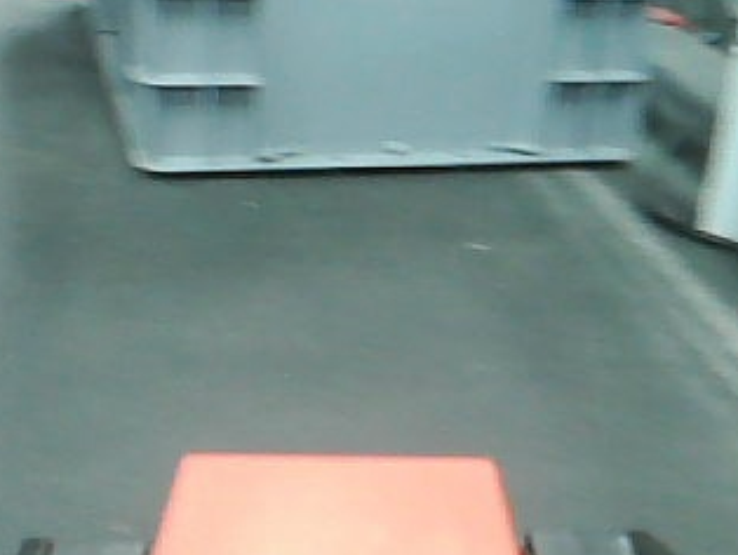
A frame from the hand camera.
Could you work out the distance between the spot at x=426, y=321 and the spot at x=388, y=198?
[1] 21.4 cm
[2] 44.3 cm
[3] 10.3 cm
1

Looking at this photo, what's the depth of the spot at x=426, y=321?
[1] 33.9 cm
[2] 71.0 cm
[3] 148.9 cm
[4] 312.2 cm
2

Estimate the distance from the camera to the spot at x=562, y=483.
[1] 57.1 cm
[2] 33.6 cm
1

